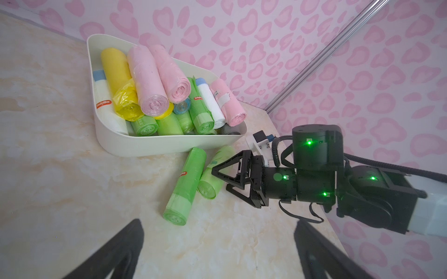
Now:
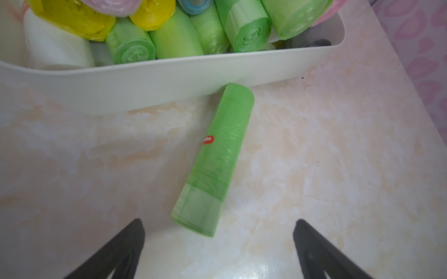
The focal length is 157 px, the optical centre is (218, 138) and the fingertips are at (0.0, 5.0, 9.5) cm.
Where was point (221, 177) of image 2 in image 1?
[191, 191]
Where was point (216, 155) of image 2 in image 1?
[188, 181]
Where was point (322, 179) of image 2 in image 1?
[244, 204]
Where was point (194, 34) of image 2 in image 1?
[178, 123]
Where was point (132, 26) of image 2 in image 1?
[150, 117]
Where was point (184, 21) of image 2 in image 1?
[174, 117]
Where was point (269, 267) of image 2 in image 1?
[215, 252]
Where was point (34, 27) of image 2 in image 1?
[108, 115]
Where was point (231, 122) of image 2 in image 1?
[195, 165]
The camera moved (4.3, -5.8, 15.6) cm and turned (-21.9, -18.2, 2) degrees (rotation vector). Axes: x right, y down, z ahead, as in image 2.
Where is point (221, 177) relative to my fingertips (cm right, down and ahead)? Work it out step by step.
Same point in image 1: (191, 191)
Lens distortion: small, but non-square pixels can throw off triangulation
Depth ≈ 14.5 cm
Right of the camera ≈ 0.3 cm
Down from the camera ≈ 3.4 cm
Offset = (right, down, depth) - fingertips = (0.3, 3.4, 14.5) - (0.0, 5.0, 9.5) = (0.3, -1.6, 5.0) cm
Between the fingers? no
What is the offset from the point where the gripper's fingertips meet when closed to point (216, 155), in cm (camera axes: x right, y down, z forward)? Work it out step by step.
Same point in image 1: (188, 181)
Lens distortion: small, but non-square pixels can throw off triangulation
Depth ≈ 14.8 cm
Right of the camera = (x - centre x) × depth / focal length = (216 - 218) × 14.8 / 157 = -0.2 cm
Down from the camera = (y - centre y) × depth / focal length = (155 - 138) × 14.8 / 157 = 1.6 cm
Offset = (right, down, depth) - fingertips = (-0.2, 1.6, 14.8) - (0.0, 5.0, 9.5) = (-0.2, -3.4, 5.3) cm
Between the fingers? no
